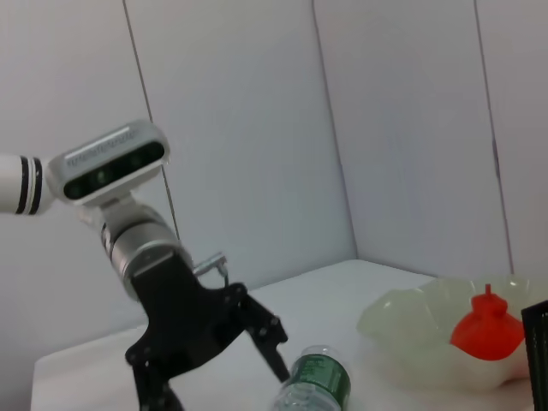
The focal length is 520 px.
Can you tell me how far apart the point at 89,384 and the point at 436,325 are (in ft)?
1.438

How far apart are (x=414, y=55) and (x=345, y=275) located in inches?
15.81

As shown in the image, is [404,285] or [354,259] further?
[354,259]

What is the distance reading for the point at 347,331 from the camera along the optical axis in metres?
0.683

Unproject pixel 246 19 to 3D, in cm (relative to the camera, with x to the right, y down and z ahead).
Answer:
(-6.0, -33.6, 93.7)

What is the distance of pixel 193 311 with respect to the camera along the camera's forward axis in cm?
37.1

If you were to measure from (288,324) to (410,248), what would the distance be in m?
0.262

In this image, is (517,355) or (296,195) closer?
(517,355)

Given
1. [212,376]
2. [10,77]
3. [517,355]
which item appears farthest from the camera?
[10,77]

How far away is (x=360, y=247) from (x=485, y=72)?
1.546 feet

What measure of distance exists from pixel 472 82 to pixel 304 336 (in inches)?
15.54

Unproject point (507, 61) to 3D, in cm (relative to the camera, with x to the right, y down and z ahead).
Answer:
(26.5, -16.9, 61.1)

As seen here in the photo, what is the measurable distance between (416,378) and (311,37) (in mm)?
682

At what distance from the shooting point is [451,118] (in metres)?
0.716

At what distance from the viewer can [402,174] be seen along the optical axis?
848mm

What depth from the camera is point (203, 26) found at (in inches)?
35.83

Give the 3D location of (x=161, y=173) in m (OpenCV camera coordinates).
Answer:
(-0.206, -0.057, 0.902)

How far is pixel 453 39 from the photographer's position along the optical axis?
67.9 cm

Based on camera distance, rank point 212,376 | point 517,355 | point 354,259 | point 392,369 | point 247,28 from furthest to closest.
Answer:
point 354,259 > point 247,28 > point 212,376 > point 392,369 > point 517,355

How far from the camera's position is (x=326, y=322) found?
0.730m

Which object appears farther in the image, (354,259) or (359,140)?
(354,259)

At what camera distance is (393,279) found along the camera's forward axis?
0.864m

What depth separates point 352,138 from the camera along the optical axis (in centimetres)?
96.2
